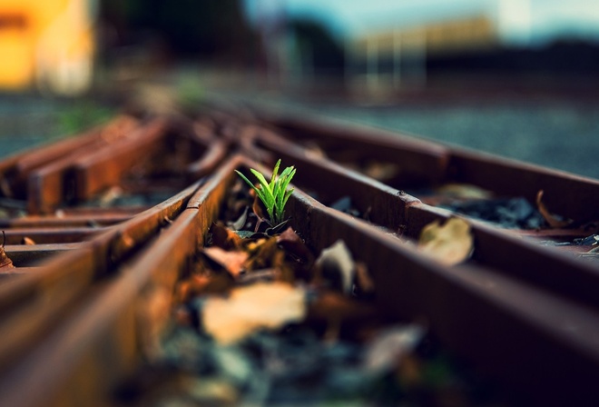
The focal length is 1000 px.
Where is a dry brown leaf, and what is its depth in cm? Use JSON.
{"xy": [252, 311], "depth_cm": 83.8}
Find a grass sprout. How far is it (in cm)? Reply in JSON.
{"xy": [273, 191], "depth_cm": 110.6}
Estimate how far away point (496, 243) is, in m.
0.921
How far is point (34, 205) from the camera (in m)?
1.443
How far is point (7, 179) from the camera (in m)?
1.558
